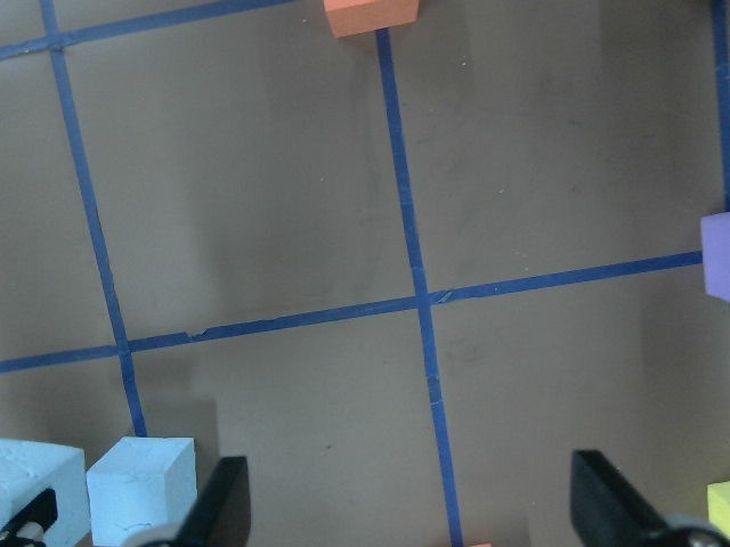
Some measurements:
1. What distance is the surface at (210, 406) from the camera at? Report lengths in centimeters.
I'd say 43.4cm.
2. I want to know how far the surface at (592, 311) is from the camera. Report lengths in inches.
About 16.1in from the camera.
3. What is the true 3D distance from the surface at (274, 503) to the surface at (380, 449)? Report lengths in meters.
Roughly 0.102m.
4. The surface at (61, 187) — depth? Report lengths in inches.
The depth is 16.2in.
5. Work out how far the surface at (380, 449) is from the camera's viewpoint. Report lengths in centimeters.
Its depth is about 43.4cm.
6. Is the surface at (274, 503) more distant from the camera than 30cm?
Yes.
